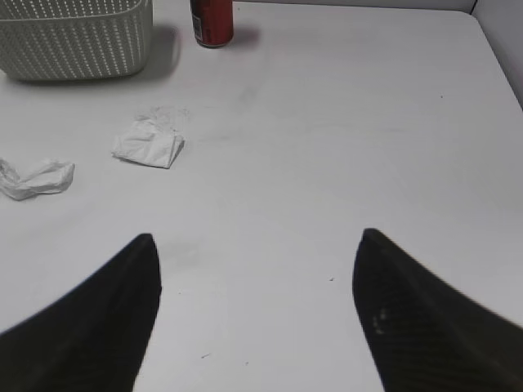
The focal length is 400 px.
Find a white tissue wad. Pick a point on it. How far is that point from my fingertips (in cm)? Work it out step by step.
Where the fingertips would meet: pixel (259, 265), depth ≈ 12.1 cm
White tissue wad: pixel (149, 144), depth ≈ 42.4 cm
Ahead = object depth - fingertip depth = 42.4 - 12.1 = 30.3 cm
Right of the fingertips ≈ -11.9 cm
Down from the fingertips ≈ -6.4 cm
Total distance = √(ahead² + right² + down²) = √(30.3² + (-11.9)² + (-6.4)²) = 33.2 cm
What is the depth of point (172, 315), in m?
0.318
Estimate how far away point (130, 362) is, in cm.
9.6
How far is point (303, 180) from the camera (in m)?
0.406
